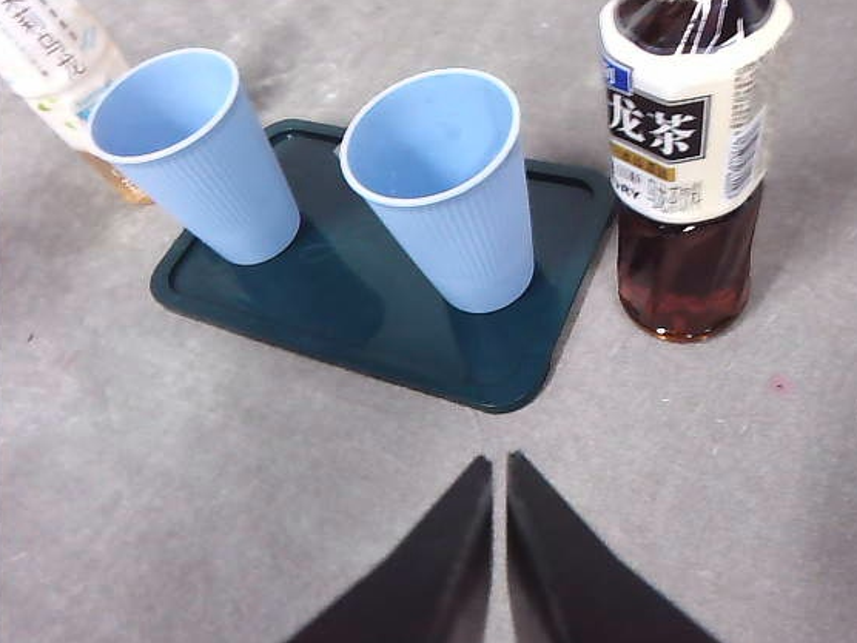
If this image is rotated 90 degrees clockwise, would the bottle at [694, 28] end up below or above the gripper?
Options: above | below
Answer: below
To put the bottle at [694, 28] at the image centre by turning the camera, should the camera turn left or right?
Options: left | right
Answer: right
